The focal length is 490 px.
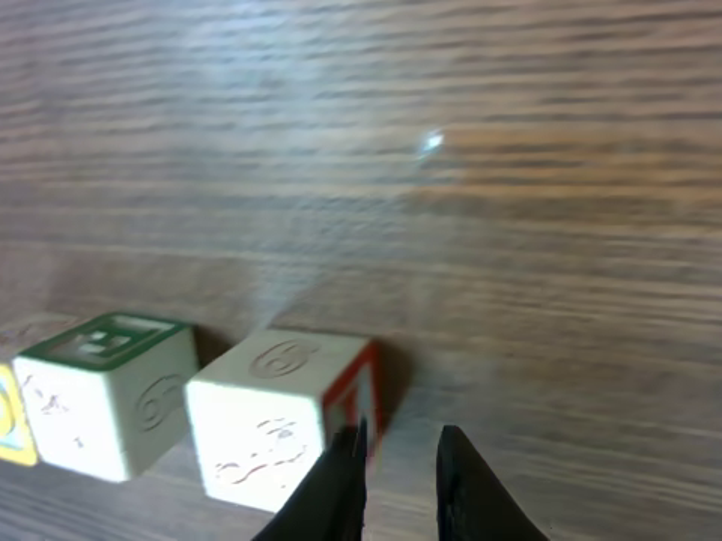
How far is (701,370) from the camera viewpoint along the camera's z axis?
90mm

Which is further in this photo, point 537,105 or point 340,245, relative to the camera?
point 340,245

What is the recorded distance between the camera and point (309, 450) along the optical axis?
3.82 inches

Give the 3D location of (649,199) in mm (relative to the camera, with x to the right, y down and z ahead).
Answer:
(53, -13, 85)

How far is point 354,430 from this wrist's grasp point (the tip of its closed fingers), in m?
0.012

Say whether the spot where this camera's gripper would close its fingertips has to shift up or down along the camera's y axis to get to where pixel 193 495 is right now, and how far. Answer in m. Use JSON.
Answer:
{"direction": "down", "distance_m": 0.038}

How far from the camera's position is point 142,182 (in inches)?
5.11

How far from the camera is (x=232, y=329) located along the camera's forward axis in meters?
0.133

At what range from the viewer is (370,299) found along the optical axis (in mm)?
114

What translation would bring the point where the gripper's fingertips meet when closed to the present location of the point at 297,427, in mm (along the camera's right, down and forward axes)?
(-20, -4, 2)

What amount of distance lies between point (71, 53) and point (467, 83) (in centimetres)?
10.0

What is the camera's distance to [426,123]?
9.7 centimetres

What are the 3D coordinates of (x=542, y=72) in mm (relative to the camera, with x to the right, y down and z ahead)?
(33, -36, 86)

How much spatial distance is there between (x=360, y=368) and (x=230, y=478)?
0.036 meters

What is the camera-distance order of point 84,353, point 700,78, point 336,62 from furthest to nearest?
point 84,353 → point 336,62 → point 700,78

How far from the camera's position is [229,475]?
0.348 feet

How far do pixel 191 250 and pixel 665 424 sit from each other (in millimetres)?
118

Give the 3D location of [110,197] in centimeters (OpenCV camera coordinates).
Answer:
(-6.6, -1.9, 13.5)

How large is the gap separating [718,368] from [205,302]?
12.0cm

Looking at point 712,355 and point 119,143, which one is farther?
point 119,143

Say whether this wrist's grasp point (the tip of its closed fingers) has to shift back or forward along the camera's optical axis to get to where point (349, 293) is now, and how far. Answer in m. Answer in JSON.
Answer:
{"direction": "forward", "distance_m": 0.021}

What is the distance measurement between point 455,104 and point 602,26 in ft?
0.094

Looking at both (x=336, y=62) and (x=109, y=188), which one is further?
(x=109, y=188)

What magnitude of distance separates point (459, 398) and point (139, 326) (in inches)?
3.45

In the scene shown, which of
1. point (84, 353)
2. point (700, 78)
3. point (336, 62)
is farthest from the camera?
point (84, 353)

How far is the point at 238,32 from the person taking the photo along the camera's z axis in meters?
0.107

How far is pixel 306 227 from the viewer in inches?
4.52
